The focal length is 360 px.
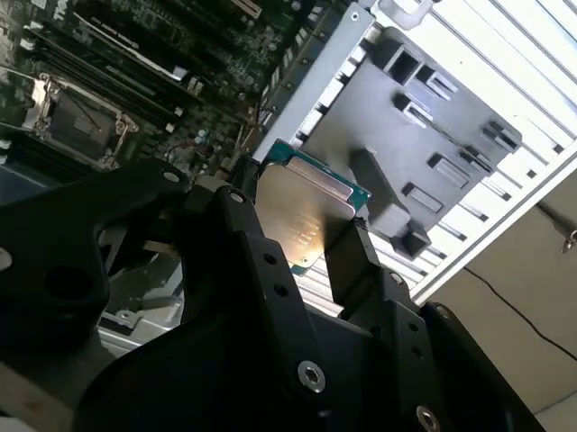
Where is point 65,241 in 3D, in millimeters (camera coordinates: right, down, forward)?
(-43, 5, 68)

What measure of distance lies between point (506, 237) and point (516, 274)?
0.242 m

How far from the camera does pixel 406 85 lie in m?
0.389

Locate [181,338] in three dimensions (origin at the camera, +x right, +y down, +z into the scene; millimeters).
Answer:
(-20, 23, 67)

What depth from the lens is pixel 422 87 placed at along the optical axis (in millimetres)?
388

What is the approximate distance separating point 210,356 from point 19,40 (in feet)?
1.366

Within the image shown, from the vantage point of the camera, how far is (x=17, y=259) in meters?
0.060

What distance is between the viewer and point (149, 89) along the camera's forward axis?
0.364 metres

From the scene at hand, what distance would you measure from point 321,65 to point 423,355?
0.185 meters

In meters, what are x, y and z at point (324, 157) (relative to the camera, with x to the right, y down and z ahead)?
(0.044, -0.070, 0.432)

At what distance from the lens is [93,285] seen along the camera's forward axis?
0.207 feet

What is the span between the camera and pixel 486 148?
16.89 inches

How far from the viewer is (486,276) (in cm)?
165.6

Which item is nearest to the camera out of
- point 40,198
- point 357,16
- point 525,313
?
point 40,198

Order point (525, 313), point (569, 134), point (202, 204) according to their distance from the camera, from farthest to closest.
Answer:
point (525, 313)
point (569, 134)
point (202, 204)

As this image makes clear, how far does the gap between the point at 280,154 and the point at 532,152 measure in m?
0.443

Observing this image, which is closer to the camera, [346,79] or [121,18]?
[121,18]

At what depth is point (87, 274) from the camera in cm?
6.4

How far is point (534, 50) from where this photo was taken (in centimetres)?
38.4

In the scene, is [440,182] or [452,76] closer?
[452,76]

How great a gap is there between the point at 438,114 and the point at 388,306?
0.367m

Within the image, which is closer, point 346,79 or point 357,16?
point 357,16

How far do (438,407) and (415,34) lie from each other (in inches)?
15.42
